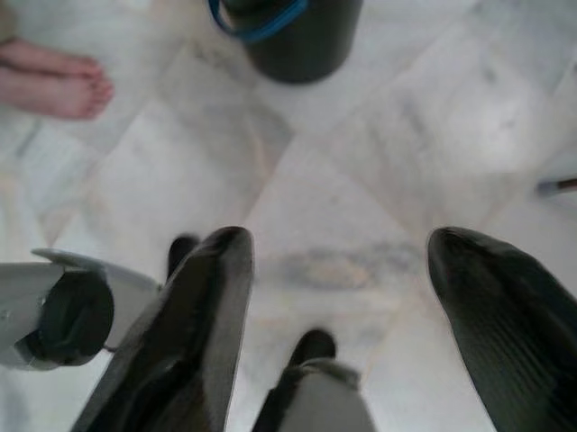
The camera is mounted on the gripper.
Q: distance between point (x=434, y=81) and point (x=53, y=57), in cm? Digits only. 83.1
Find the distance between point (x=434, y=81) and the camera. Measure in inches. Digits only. 29.7
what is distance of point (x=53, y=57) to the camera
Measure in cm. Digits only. 82.4
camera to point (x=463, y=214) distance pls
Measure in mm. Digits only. 706
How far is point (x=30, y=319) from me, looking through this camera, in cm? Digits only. 30.3
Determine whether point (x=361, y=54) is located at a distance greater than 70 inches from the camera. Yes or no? No
